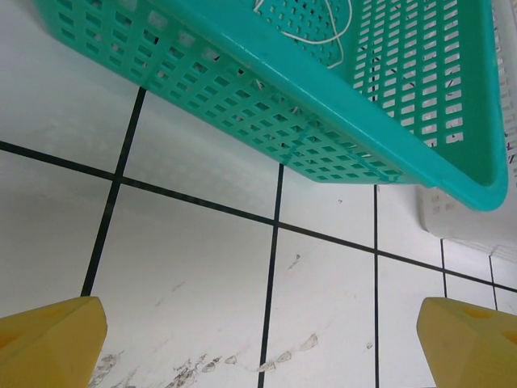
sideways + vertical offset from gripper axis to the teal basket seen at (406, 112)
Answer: right: 3.9 inches; up: 1.0 inches
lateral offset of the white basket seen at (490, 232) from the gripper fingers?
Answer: right: 6.9 inches
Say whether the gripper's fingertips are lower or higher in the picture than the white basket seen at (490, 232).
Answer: lower
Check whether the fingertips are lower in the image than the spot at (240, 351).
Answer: no
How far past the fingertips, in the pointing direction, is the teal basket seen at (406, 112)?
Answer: approximately 6.0 inches
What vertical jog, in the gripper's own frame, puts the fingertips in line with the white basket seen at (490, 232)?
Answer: down: 2.3 inches
